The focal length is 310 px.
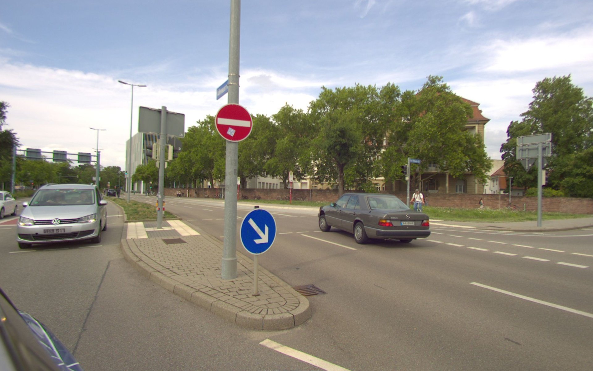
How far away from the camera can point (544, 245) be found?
8835 mm

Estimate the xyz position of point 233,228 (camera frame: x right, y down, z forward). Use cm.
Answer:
(-231, 169, 1217)

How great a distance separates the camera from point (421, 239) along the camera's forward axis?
297 inches

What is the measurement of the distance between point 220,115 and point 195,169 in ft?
198

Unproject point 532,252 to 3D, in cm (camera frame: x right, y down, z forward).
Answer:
(602, 164, 769)

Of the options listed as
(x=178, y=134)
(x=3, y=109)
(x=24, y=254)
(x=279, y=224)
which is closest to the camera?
(x=24, y=254)

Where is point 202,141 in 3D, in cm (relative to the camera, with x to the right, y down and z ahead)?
(-1908, -898, 6567)

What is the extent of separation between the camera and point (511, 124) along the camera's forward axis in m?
72.9

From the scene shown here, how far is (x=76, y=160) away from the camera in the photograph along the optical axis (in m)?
51.0

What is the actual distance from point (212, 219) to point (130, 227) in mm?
4369

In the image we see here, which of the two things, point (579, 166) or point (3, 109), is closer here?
point (579, 166)

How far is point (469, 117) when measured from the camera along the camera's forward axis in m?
45.2

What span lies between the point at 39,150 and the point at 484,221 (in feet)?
195

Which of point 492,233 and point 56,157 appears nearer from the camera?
point 492,233

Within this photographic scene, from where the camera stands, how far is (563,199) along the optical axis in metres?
42.6

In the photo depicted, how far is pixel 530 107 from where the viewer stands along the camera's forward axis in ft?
188

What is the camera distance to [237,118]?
488 cm

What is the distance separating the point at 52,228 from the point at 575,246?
48.7 feet

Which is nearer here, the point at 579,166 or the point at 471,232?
the point at 471,232

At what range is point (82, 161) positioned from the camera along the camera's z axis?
168 feet

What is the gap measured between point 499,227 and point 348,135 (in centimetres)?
1821

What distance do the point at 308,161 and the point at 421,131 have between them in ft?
55.3

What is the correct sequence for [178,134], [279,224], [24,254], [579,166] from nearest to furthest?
[24,254]
[178,134]
[279,224]
[579,166]
